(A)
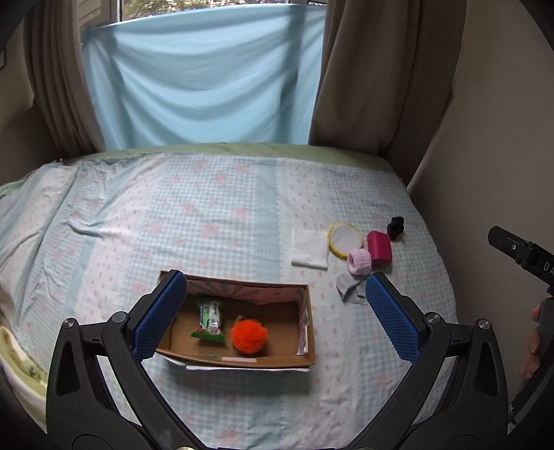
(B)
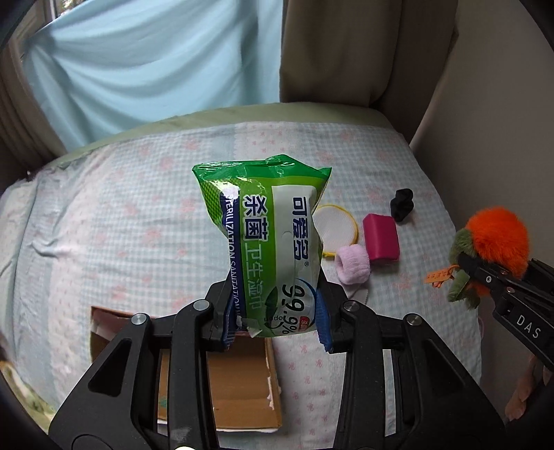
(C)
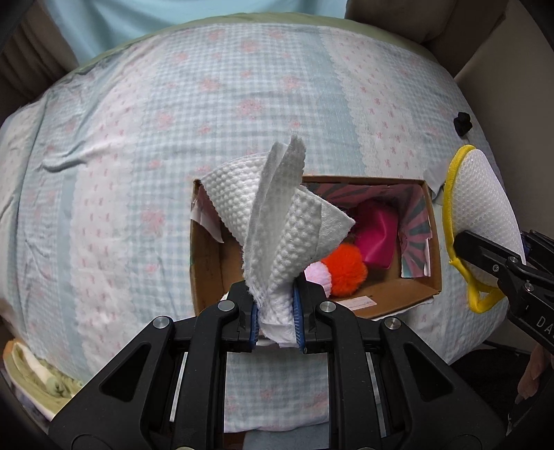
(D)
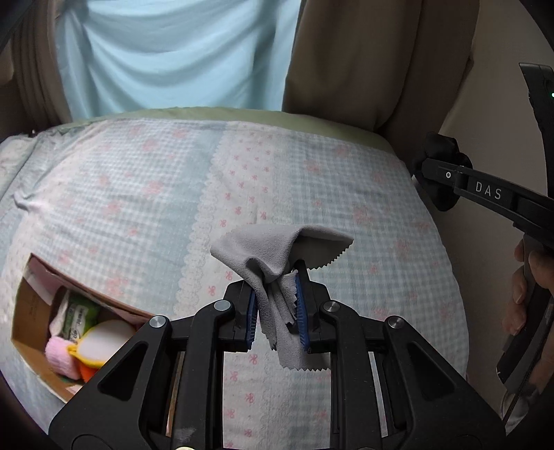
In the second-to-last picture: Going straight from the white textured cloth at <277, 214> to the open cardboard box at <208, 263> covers 191 mm.
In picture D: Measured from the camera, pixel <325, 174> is 473 mm away.
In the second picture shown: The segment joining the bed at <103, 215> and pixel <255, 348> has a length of 502 mm.
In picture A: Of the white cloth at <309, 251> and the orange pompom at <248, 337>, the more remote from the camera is the white cloth.
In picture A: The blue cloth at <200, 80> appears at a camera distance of 820 mm.
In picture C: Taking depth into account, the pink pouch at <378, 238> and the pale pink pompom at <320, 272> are 109 mm apart.
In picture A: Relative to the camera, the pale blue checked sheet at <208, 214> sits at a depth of 619 mm.
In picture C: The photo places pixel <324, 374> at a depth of 269 mm.
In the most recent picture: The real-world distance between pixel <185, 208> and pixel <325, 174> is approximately 308 mm.
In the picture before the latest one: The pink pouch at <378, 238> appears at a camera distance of 278 mm.
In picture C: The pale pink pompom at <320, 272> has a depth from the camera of 236 mm.
